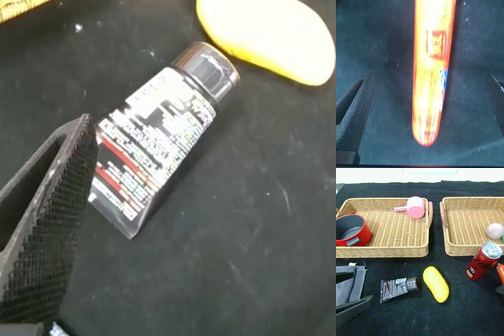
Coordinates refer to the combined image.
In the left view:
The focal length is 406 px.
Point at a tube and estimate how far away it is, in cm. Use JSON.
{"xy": [158, 144], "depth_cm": 26.1}
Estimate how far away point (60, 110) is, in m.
0.274
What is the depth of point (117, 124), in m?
0.262
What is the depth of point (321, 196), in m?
0.313
